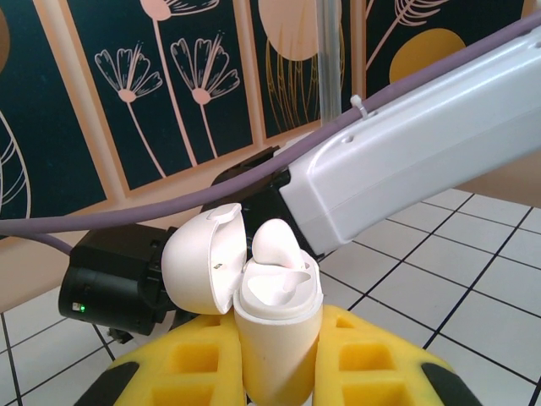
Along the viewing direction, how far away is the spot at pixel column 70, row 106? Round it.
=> 53 cm.
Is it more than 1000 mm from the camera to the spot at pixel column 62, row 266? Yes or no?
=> No.
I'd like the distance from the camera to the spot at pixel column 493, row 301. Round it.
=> 43 cm.
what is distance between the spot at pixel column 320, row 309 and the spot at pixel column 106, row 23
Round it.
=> 62 cm.
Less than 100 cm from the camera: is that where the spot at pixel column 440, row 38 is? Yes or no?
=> Yes.
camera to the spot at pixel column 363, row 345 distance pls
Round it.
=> 7 cm.
